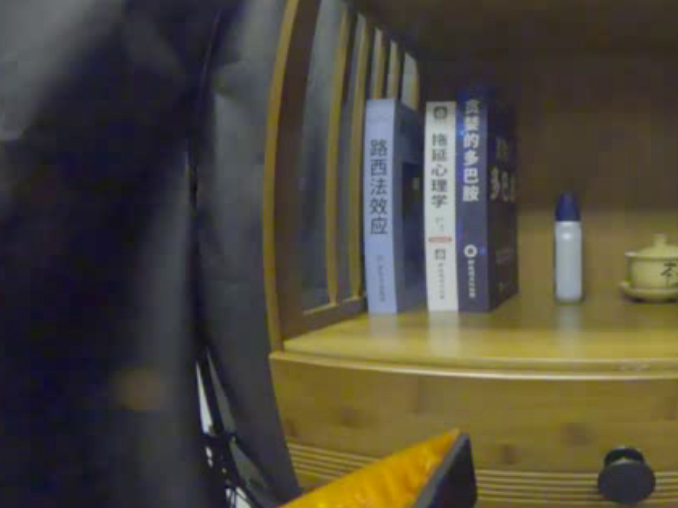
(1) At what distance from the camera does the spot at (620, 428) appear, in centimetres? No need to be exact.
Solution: 29 cm
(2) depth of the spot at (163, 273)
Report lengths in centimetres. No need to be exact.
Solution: 76 cm
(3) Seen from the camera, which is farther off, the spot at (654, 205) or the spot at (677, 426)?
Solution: The spot at (654, 205)
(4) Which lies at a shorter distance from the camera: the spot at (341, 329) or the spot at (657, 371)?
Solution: The spot at (657, 371)
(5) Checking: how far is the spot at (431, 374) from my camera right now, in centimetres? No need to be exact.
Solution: 34 cm
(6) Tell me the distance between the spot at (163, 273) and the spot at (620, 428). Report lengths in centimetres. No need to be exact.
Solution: 66 cm
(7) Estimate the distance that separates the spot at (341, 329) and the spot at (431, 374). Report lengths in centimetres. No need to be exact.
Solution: 14 cm
